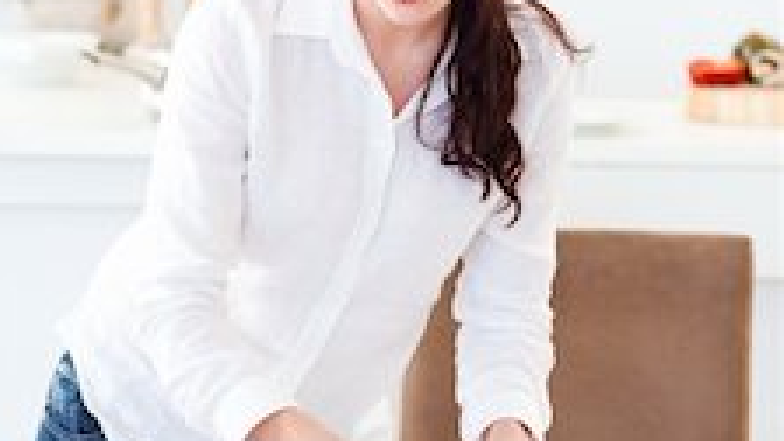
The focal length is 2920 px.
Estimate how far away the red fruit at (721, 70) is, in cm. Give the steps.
Edge pixels: (687, 73), (747, 72)
Physical size ≈ 8.2 cm
Apparent size = √((747 - 687)² + (73 - 72)²) = 60 px
Distance from the camera = focal length × physical size / apparent size = 2920 × 8.2 / 60 = 399.1 cm
